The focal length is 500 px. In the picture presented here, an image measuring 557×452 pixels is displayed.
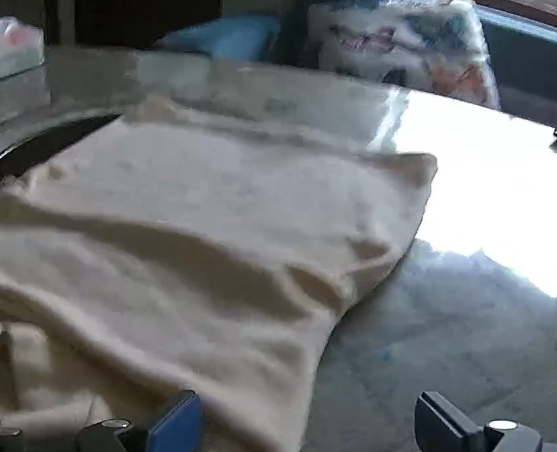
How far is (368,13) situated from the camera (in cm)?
157.9

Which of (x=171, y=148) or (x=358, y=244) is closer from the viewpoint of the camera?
(x=358, y=244)

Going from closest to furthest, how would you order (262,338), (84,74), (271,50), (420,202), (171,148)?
(262,338)
(420,202)
(171,148)
(84,74)
(271,50)

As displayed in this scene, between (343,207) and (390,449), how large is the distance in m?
0.180

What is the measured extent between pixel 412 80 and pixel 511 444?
60.03 inches

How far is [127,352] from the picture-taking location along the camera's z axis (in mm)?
187

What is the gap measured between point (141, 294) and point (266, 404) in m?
0.088

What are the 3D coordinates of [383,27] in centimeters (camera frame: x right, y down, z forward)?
(33.6, -66.8, 154.6)

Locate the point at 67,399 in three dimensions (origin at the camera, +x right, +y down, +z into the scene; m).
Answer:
(-0.082, 0.064, 0.172)

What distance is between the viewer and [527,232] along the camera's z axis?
335mm

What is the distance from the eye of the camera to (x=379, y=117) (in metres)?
0.513

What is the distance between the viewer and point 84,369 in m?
0.186

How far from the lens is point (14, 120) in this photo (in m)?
0.459

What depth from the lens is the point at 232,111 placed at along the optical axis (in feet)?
1.614

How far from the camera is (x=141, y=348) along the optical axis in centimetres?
19.5

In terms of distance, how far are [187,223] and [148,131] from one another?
16.6 cm

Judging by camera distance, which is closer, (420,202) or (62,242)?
(62,242)

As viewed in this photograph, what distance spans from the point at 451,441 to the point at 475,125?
19.51 inches

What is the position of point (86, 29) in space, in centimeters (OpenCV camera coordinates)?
(-102.2, -106.3, 238.1)

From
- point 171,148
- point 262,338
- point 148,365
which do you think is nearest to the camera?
point 148,365

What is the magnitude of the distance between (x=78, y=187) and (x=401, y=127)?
0.315m

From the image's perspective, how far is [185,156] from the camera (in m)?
0.396

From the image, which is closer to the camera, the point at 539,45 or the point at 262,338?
the point at 262,338
